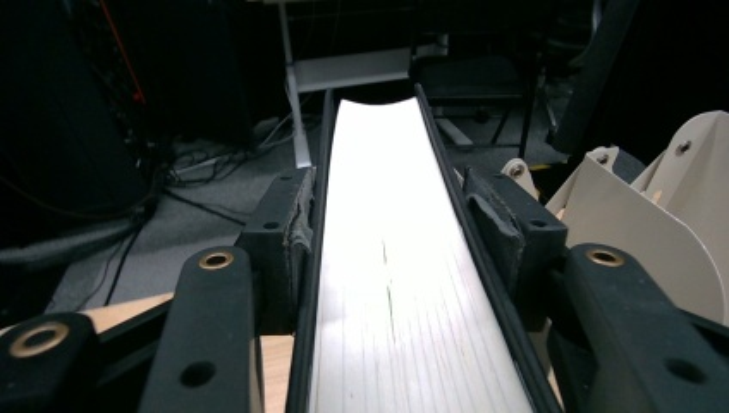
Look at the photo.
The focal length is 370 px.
Query: How far off is the rack located at (635, 224) from whoever took this picture? Round it. Answer in a sentence.
Result: I'd say 19 centimeters.
Query: Along the viewing direction, how far away is pixel (165, 42)? Round it. Answer in a sentence.
Result: The depth is 146 centimeters.
Query: closest to cam between pixel (465, 331) and pixel (564, 100)? Answer in a sentence.
Result: The nearer one is pixel (465, 331).
Query: Depth-wise, which is further back, pixel (420, 233) or pixel (667, 193)? Answer in a sentence.
Result: Pixel (667, 193), it's more distant.
Query: Estimate the true distance between the rack located at (635, 224) and pixel (667, 193). Round it. Tell me briefly.
Result: Roughly 9 centimeters in a straight line.
Query: Along the viewing direction, how far away is pixel (102, 98)? Round it. Answer in a sentence.
Result: It's roughly 118 centimeters from the lens.
Query: What distance separates pixel (145, 324) from the camera? Round it. Answer in a sentence.
Result: The depth is 6 centimeters.
